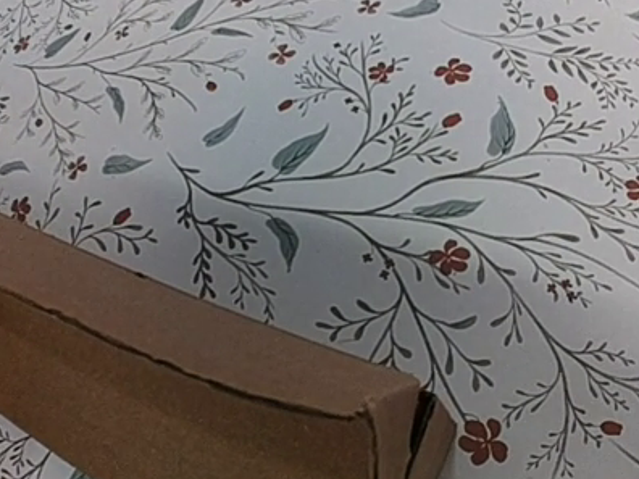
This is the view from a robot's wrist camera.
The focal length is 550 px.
Which one is farther, camera-wise: the surface at 486,349 or the surface at 531,20?
=> The surface at 531,20 is more distant.
depth of the surface at 451,100
=> Close to 0.246 m.
What's the front-to-back distance from the surface at 581,429 to the surface at 572,7, relative to the camera?
=> Roughly 0.074 m.
What's the distance to the surface at 134,142 from the camera position?
=> The surface at 134,142 sits about 0.290 m away.
I'd like the distance from the camera to the surface at 400,128.
=> Depth: 0.247 m.
